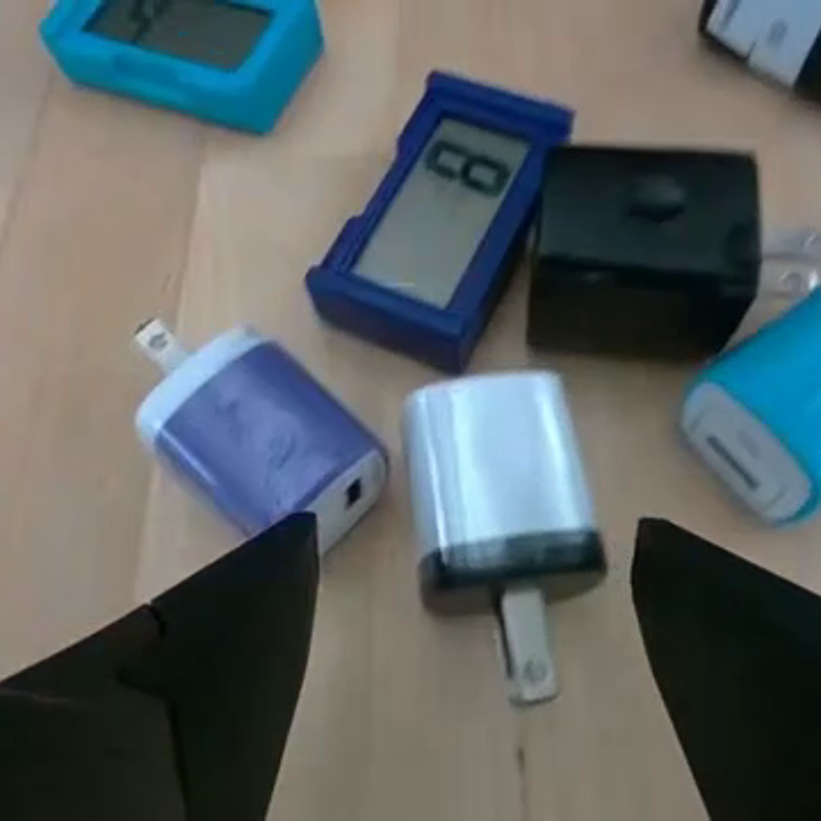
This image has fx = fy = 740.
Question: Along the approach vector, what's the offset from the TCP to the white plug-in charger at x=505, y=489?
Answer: about 0.8 cm

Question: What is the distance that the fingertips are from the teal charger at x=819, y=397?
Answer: about 6.2 cm

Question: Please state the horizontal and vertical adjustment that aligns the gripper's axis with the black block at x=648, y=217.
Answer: right by 3.3 cm and up by 4.4 cm

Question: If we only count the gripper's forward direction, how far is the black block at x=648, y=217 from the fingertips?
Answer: about 3.9 cm

